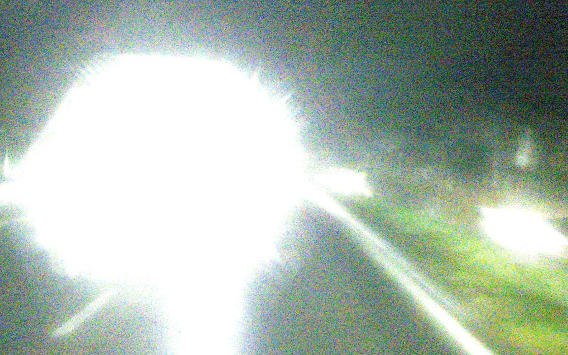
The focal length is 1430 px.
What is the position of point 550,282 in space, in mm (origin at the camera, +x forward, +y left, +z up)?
(16626, -3102, -1216)

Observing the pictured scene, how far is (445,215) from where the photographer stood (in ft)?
88.7

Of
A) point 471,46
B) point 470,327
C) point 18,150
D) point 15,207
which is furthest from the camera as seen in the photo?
point 471,46

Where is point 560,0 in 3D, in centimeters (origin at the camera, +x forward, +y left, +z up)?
(3798, -736, 468)

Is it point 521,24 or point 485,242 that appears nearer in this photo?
point 485,242

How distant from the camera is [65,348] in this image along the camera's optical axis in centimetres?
1123

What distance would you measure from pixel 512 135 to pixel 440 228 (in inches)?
224

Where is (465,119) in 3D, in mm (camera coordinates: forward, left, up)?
(26056, -3303, 1056)

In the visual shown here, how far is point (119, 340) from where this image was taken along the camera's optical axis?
12.1 m

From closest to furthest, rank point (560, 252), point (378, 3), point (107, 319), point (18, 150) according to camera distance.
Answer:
point (107, 319), point (560, 252), point (18, 150), point (378, 3)

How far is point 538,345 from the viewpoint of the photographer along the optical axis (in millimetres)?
11109

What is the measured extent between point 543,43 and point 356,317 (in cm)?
2872

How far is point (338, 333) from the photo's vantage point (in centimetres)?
1225

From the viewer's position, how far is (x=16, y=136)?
3905 cm

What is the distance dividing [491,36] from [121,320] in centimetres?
3668

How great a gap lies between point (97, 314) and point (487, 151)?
1077cm

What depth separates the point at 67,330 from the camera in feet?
40.6

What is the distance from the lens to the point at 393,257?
837 inches

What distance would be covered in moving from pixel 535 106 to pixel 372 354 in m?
10.5

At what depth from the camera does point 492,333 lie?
1241 centimetres

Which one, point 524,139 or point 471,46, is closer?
point 524,139

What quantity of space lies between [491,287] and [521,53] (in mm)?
27611

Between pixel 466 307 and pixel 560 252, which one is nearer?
pixel 466 307
